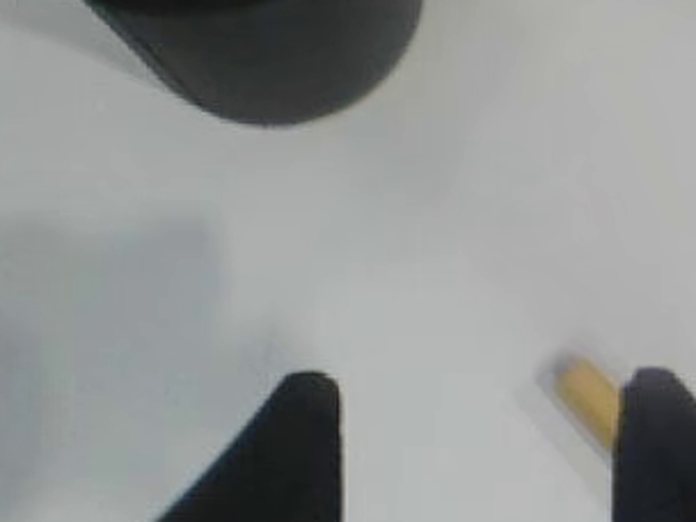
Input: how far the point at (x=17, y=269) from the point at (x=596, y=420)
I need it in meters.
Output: approx 0.150 m
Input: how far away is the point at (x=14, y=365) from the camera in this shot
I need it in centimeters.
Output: That's 29.6 cm.
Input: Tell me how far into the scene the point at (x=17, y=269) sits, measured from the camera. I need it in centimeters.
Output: I'd estimate 29.8 cm.
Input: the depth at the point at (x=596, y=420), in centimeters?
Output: Around 27.5 cm.
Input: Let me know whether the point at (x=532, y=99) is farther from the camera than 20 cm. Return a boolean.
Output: true
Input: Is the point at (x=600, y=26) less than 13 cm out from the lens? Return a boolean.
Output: false
